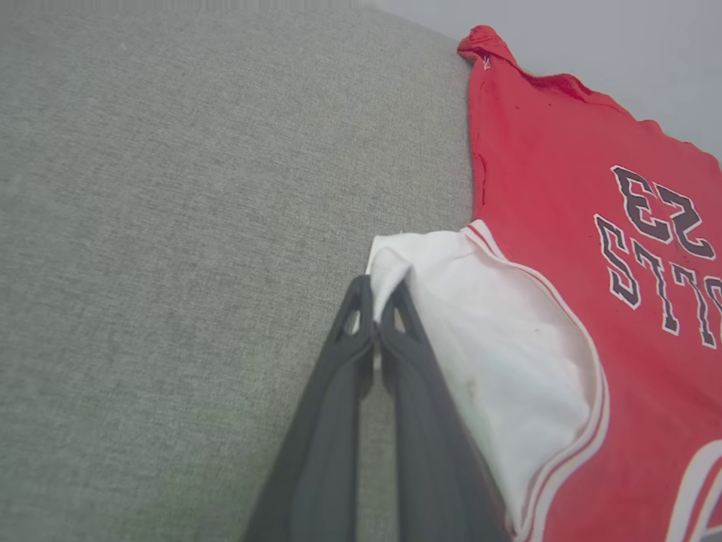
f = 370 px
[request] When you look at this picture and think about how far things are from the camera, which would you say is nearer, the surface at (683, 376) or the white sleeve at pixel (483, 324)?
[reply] The white sleeve at pixel (483, 324) is the nearer one.
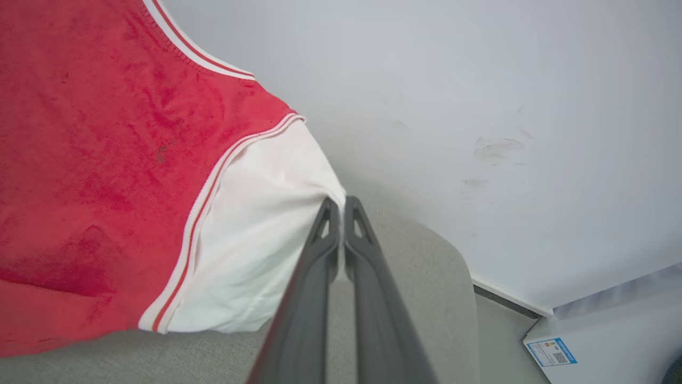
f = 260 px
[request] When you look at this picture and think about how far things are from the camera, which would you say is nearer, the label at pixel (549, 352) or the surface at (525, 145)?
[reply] The surface at (525, 145) is the nearer one.
